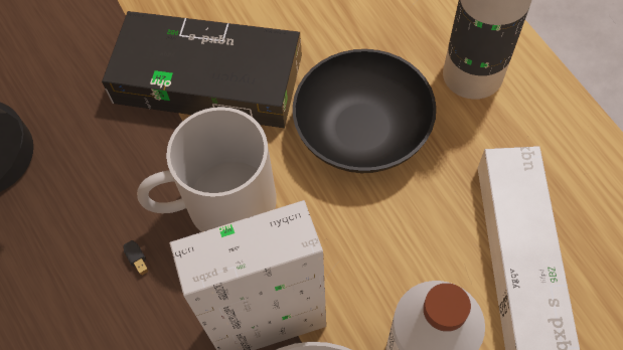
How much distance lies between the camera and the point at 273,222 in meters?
0.488

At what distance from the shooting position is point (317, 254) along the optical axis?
480 mm

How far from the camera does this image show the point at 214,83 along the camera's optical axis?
0.712m

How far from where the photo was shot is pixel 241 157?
2.309ft

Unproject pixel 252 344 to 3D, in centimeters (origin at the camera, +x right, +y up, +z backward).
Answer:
(-5.0, -14.3, -61.5)

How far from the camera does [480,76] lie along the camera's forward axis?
0.708 m

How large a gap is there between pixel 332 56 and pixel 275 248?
0.975 feet

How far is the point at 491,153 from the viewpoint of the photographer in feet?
2.202

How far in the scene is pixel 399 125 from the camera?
0.727 metres

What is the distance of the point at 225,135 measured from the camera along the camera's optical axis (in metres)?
0.668

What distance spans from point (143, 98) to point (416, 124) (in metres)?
0.271

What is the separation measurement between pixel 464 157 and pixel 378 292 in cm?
16.0

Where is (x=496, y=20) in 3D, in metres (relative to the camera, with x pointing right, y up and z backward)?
(0.156, 0.130, -0.635)

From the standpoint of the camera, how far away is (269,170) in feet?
2.065

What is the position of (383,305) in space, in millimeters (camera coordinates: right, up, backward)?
(64, -115, -649)
